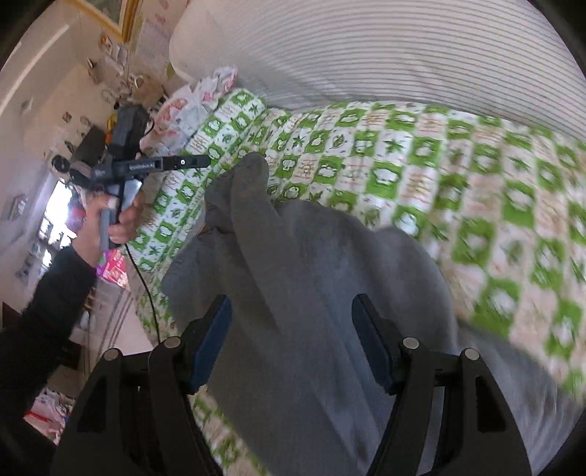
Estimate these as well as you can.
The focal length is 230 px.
the point at (414, 91) depth estimate: 254 mm.
closer one (the point at (467, 193), the point at (405, 179)): The point at (467, 193).
depth of the point at (112, 304): 1861 mm.
the point at (467, 193) ↔ the point at (382, 256) distance: 111 mm.
viewer distance to the point at (476, 218): 149 mm.
the point at (382, 256) distance from viewpoint: 171 mm.
camera range to the point at (130, 84): 1018 mm.
Euclidean distance the point at (405, 179) to the point at (130, 84): 1915 mm.
